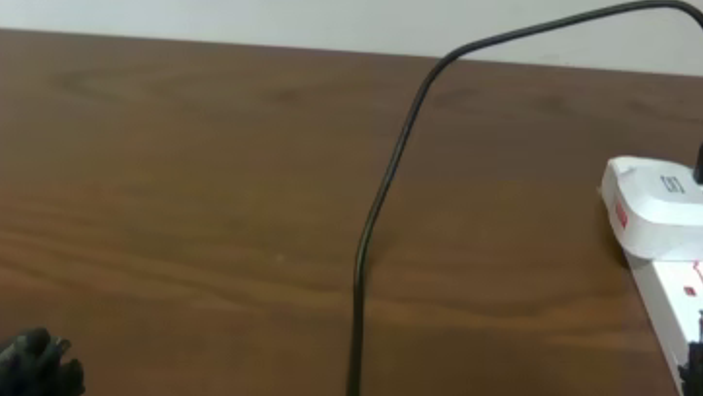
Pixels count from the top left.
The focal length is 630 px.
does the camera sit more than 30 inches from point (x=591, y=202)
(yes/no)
No
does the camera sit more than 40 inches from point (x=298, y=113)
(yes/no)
No
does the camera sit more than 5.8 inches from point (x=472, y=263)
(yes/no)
Yes
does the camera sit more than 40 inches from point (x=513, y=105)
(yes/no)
No
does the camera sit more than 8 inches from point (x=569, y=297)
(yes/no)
Yes
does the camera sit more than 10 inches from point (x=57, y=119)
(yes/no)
Yes
